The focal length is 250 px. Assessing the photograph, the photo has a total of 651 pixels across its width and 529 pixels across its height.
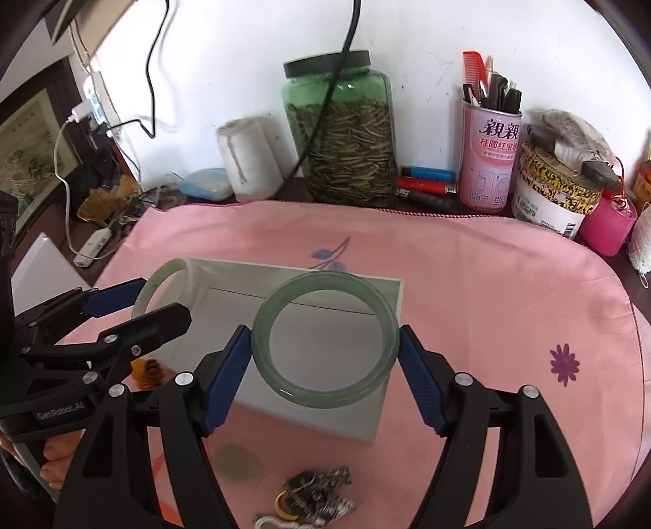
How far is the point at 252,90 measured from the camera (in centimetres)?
27.0

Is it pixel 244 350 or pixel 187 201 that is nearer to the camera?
pixel 244 350

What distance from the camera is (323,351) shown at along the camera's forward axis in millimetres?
172

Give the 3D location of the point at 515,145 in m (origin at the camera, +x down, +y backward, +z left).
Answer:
(-0.116, -0.165, -0.183)

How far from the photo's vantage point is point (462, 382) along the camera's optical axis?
0.07 metres

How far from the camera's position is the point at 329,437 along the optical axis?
130 mm

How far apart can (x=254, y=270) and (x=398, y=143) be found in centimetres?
22.8

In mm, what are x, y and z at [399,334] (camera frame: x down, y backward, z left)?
(31, -108, -35)

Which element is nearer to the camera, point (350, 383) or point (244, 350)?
point (244, 350)

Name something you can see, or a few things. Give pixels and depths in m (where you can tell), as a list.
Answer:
- box [352, 419]: 0.135 m
- darker green bangle [265, 358]
- pale green disc [238, 464]: 0.123 m

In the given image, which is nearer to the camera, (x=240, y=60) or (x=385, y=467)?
(x=385, y=467)

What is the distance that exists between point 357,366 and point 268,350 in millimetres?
75

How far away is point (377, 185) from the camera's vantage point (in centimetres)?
23.9

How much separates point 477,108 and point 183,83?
16.21 inches

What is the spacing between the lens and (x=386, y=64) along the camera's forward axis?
201mm

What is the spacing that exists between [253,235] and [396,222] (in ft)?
0.49

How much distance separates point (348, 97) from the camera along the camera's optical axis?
0.587 ft

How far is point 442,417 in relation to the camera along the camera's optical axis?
0.06 m
